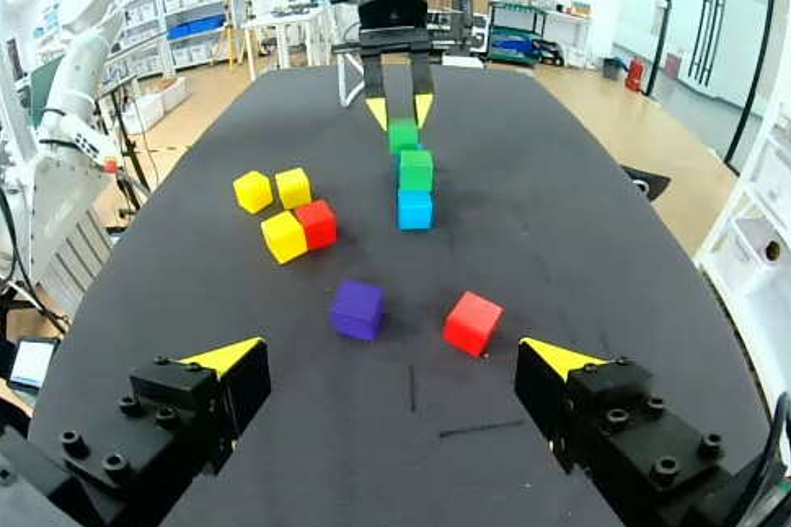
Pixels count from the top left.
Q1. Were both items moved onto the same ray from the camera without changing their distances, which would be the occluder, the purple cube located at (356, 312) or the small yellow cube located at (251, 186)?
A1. the purple cube

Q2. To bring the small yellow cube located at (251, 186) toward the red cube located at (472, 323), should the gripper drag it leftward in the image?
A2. no

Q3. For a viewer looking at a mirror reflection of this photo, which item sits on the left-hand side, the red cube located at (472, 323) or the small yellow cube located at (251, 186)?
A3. the red cube

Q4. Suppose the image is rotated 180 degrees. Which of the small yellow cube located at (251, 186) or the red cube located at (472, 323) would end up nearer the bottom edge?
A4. the small yellow cube

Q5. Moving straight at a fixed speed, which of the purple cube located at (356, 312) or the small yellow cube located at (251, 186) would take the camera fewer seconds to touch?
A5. the purple cube

